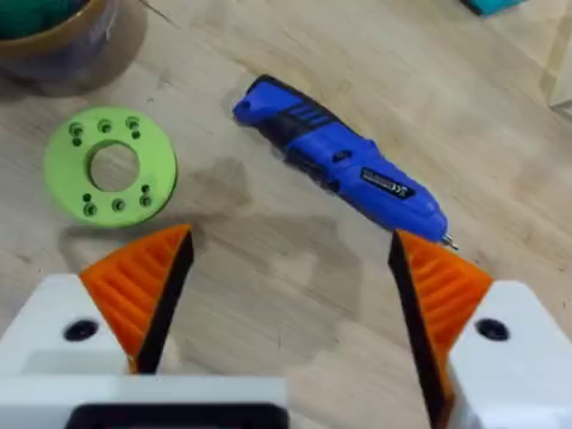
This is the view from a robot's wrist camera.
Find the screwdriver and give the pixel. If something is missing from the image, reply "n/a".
343,161
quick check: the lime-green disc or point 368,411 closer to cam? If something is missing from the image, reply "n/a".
The lime-green disc.
